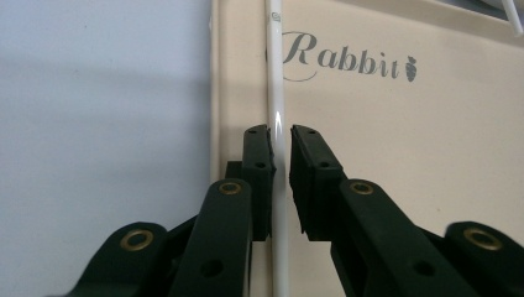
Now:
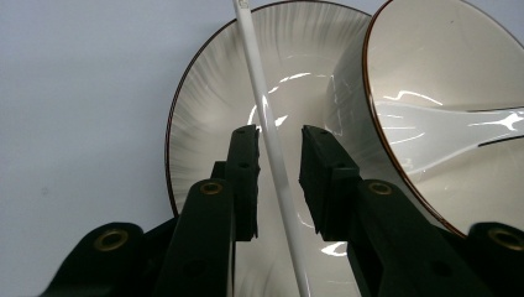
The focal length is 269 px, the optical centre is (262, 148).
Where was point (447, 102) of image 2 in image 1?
out of view
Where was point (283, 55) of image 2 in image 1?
out of view
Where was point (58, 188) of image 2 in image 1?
out of view
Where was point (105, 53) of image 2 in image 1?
out of view
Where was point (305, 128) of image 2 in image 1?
on the gripper
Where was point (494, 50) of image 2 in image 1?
out of view
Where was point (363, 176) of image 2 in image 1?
on the gripper
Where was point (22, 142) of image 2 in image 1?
out of view
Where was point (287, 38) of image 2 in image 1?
out of view
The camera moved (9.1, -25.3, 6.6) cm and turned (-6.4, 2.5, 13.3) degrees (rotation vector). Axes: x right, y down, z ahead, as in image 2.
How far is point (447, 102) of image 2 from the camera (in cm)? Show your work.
Match in image 1: out of view, so can't triangulate
Depth by eye ≈ 15.0 cm
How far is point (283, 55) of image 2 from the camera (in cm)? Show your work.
Match in image 1: out of view, so can't triangulate
Depth by eye ≈ 16.3 cm
